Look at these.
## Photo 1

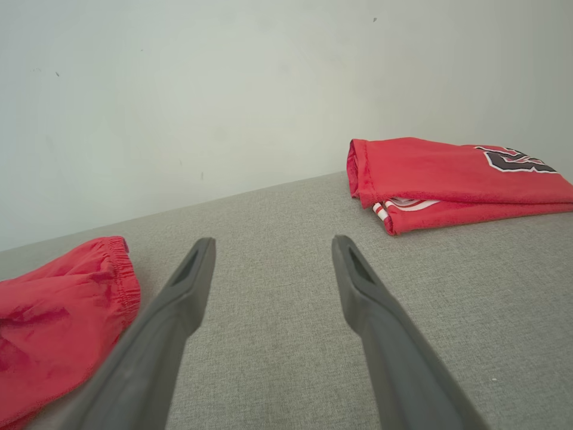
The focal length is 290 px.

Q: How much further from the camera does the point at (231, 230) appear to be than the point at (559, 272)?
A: 13.8 cm
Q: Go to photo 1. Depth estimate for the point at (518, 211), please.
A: 27.2 cm
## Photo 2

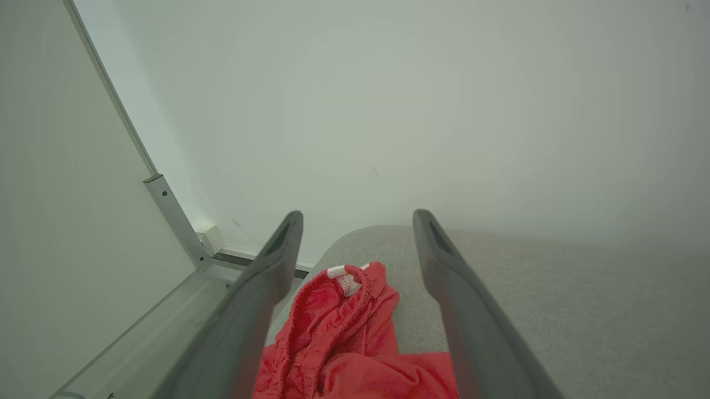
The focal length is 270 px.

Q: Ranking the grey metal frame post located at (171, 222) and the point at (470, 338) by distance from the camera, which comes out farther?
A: The grey metal frame post located at (171, 222)
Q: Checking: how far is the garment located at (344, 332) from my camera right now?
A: 22.4 cm
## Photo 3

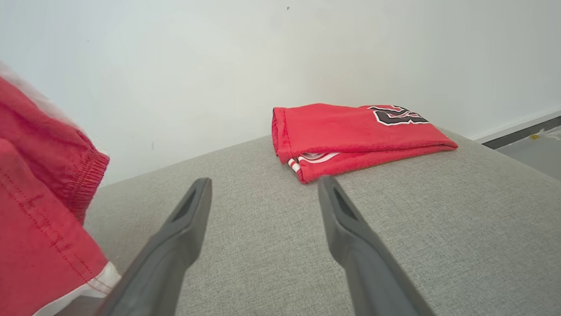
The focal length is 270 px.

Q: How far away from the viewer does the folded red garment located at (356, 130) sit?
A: 36.3 cm
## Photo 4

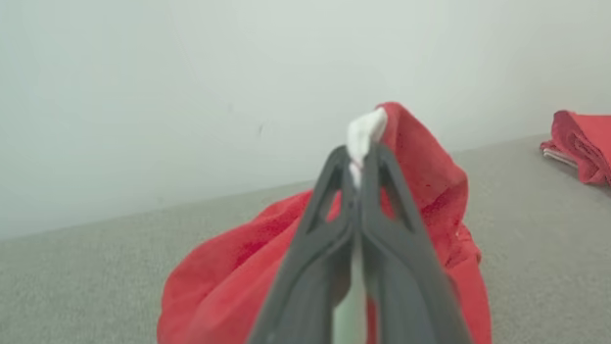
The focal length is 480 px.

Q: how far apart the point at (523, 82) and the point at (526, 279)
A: 49.6 cm
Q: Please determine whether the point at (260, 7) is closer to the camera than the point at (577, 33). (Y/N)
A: Y
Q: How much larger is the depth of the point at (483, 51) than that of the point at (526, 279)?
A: 35.1 cm
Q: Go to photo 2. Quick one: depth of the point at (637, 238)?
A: 41.1 cm
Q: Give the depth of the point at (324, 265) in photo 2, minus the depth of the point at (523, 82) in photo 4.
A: -32.7 cm
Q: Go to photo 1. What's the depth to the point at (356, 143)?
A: 38.1 cm
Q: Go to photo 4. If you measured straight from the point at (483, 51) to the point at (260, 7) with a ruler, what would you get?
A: 33.8 cm
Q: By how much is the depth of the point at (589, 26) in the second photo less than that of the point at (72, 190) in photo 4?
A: 24.1 cm
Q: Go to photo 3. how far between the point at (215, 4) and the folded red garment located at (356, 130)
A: 40.8 cm
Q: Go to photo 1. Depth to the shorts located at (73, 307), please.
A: 21.1 cm
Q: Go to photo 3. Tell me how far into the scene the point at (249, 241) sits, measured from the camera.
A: 25.3 cm
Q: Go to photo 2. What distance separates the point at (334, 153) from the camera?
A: 55.5 cm
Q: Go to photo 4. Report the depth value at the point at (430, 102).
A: 67.2 cm
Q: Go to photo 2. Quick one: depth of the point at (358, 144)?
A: 52.4 cm
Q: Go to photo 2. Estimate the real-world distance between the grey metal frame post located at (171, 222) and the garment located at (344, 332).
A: 73.4 cm
